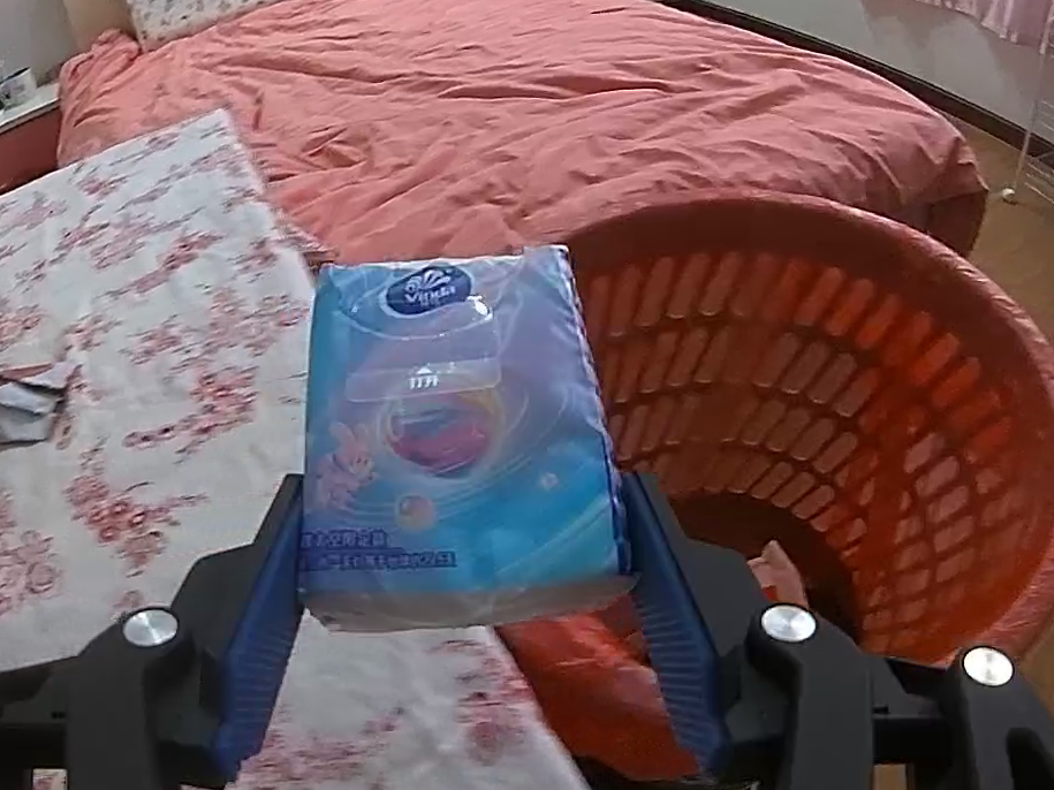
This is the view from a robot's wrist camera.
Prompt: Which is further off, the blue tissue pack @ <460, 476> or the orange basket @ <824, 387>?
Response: orange basket

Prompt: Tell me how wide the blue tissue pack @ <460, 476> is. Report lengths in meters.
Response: 0.051

